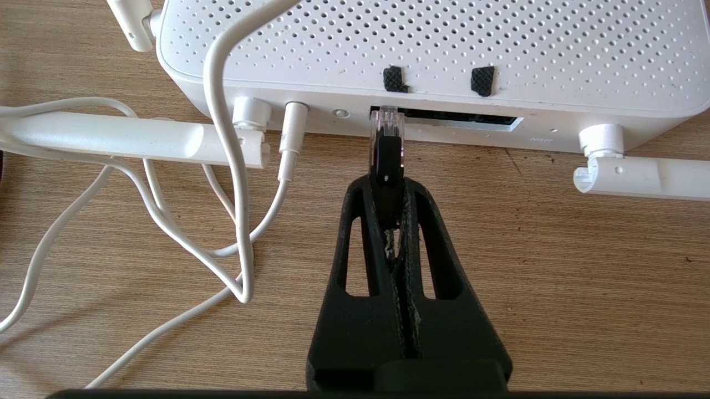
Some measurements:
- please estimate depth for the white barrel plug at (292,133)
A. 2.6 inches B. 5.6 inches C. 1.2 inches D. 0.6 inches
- B
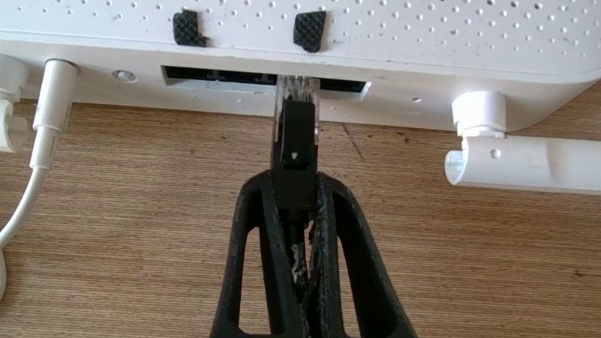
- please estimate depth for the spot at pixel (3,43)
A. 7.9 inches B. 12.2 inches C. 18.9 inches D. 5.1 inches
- D
